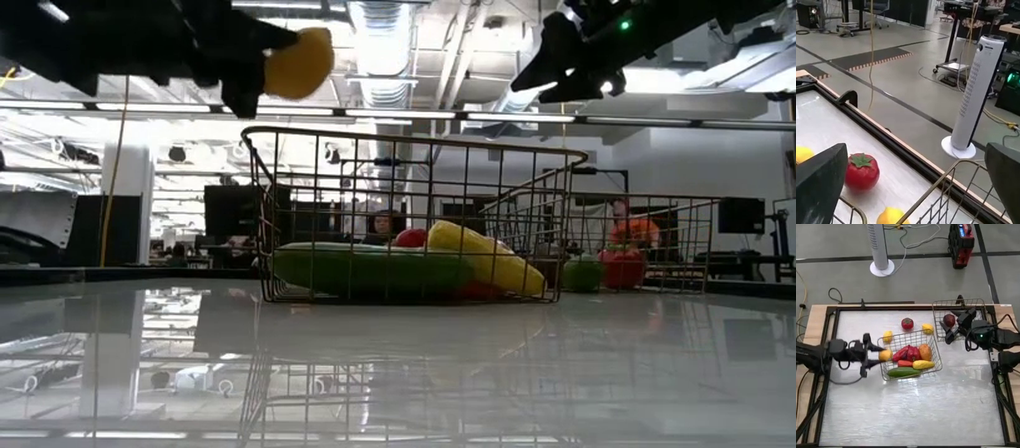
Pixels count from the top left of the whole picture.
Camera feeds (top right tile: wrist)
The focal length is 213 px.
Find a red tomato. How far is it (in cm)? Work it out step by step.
Location: (860, 171)
Edges: (859, 192), (866, 153)
Span in the image = sqrt((866 - 859)^2 + (192 - 153)^2) = 40 px
Physical span ≈ 6.8 cm
Distance = focal length * physical span / span in the image = 213 * 6.8 / 40 = 36.2 cm
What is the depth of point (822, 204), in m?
0.08
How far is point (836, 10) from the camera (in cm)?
522.2
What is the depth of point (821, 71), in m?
2.86
